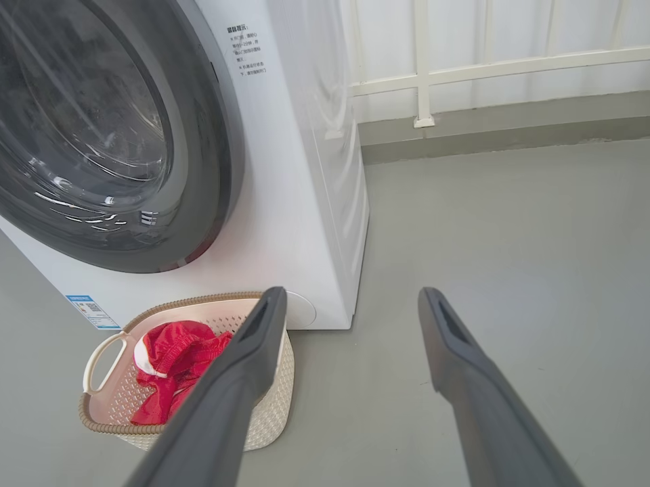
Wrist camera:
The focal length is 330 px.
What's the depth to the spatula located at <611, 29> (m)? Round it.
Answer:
No spatula visible
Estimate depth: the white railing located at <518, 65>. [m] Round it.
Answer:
0.98
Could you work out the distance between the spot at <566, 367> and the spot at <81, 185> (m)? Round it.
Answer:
0.76
